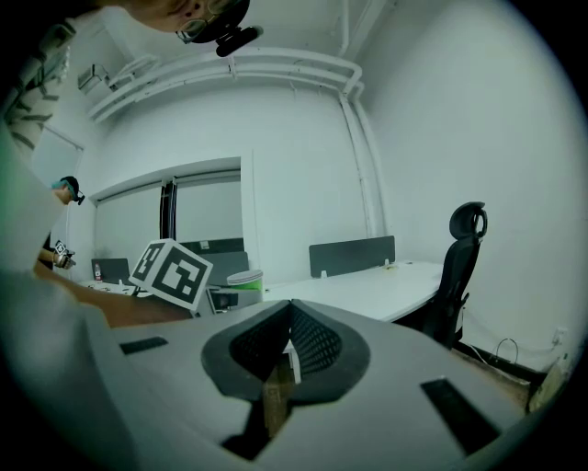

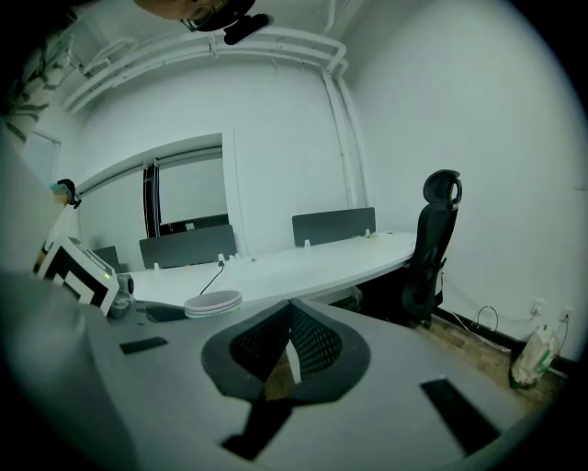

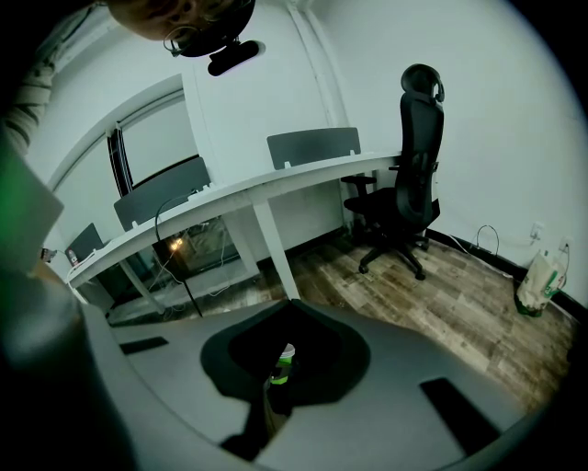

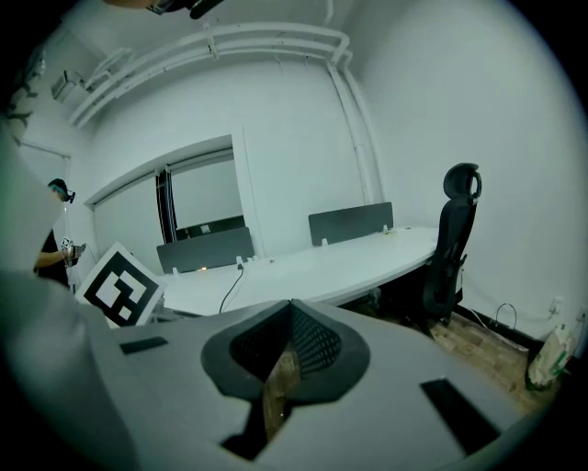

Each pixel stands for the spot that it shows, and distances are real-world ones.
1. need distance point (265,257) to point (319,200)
Roughly 63.5 cm
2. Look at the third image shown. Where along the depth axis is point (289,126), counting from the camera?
Roughly 93.0 cm
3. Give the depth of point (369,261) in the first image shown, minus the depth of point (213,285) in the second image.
49.5 cm
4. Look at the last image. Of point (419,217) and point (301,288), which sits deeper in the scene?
Point (419,217)
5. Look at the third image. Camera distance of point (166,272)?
Roughly 117.9 cm
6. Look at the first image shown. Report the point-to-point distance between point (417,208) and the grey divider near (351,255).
Roughly 73.1 cm
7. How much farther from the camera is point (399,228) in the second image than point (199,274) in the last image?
27.3 cm
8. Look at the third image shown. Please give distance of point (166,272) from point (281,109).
Roughly 191.0 cm
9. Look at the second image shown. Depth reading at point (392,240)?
Roughly 88.8 cm
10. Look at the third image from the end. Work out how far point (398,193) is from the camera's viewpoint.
Roughly 105.3 cm
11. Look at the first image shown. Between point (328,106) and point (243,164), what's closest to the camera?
Point (243,164)
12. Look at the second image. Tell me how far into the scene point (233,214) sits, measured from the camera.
Roughly 100.4 cm
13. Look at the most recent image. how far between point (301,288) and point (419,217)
Roughly 121.9 cm
